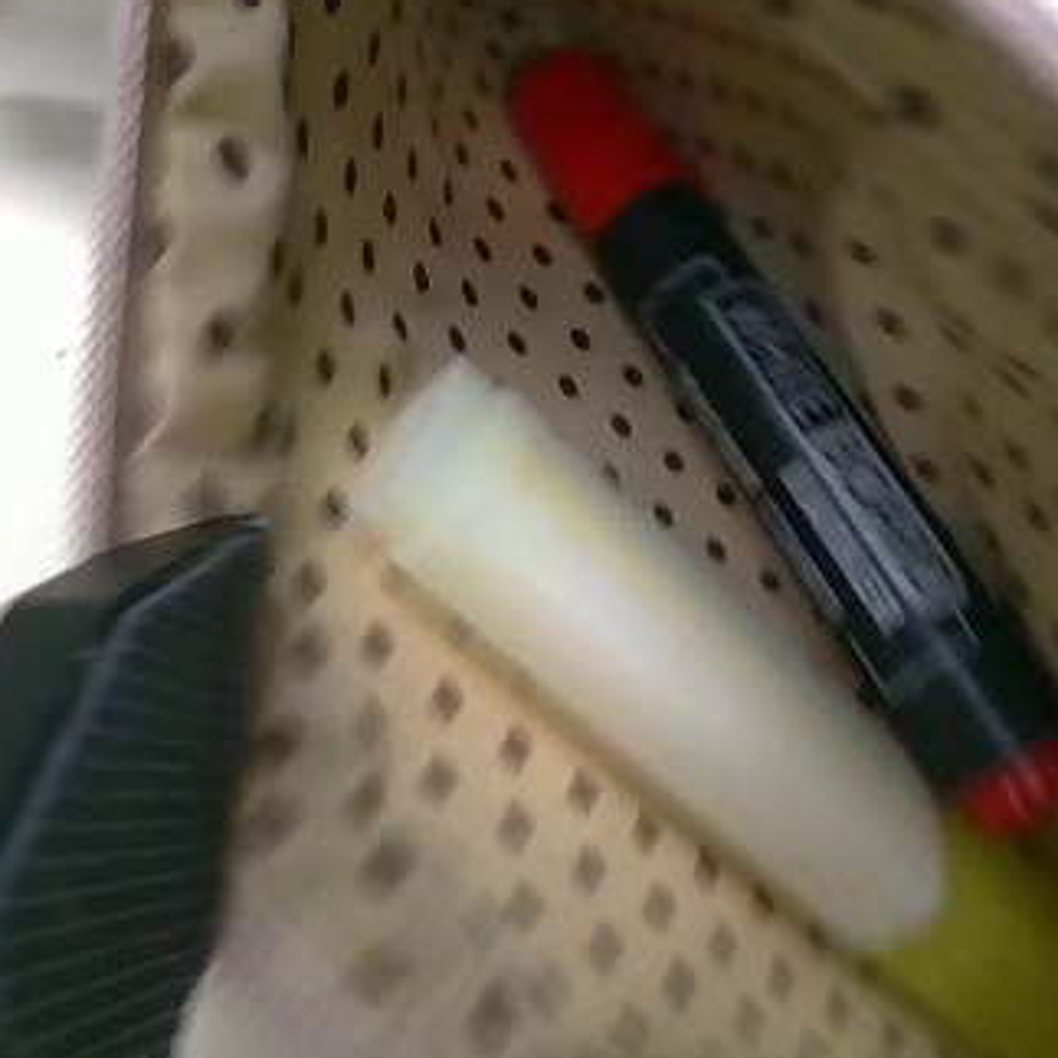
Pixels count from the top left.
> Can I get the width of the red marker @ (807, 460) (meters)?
0.015 m
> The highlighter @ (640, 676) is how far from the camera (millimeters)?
130 mm
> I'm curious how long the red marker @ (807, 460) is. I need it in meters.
0.099 m
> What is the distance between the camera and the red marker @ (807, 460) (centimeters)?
13.9 cm
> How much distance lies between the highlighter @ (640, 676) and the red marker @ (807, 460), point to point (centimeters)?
3.0 cm
